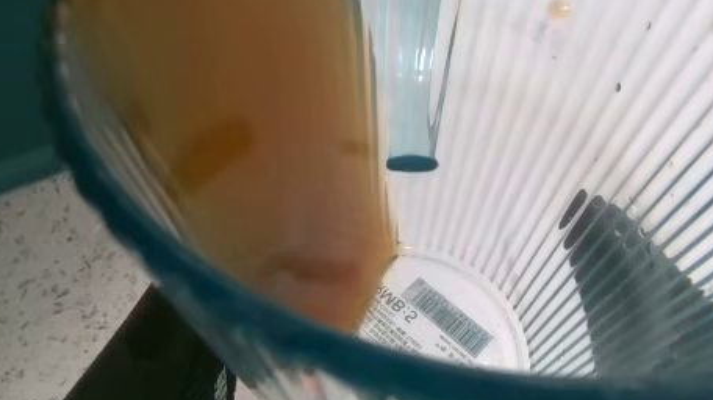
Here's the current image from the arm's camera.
[request] From the camera's point of view, which is nearer: the spot at (85,357) or the spot at (166,375)?
[reply] spot at (166,375)
[request] Find out if the spot at (89,399) is farther than 50mm from the camera
Return a boolean.
[reply] True
[request] What depth would a depth sensor at the camera report for the spot at (75,235) in mm?
[reply] 185
